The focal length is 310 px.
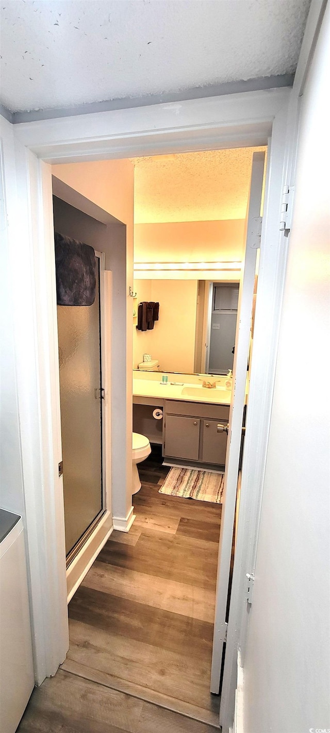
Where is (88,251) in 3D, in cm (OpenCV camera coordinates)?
(-39, -59, 160)

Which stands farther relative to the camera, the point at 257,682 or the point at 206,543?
the point at 206,543

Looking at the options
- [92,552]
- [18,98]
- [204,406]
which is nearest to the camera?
[18,98]

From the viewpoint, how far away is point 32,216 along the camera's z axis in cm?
105

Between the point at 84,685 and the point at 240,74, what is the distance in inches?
88.3

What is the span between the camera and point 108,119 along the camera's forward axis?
902mm

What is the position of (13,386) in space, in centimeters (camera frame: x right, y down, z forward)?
(-54, 7, 112)

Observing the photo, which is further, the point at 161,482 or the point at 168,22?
the point at 161,482

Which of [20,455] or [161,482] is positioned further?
[161,482]

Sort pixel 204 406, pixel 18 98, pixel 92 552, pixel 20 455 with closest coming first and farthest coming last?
pixel 18 98
pixel 20 455
pixel 92 552
pixel 204 406

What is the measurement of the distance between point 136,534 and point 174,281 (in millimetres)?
2314

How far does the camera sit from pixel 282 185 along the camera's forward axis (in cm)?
82

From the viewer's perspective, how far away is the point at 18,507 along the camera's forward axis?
1189 mm

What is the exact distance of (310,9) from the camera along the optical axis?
0.55 meters

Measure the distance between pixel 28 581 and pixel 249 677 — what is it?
872 millimetres

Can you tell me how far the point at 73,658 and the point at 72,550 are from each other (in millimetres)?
479

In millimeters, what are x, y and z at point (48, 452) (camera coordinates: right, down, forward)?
(-459, 337, 1225)

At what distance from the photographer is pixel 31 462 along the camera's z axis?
3.89 feet

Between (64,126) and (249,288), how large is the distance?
75 cm

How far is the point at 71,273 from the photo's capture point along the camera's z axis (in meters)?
1.43

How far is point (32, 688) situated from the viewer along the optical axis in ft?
4.25

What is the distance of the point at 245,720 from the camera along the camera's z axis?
81cm

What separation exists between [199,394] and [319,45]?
281 cm
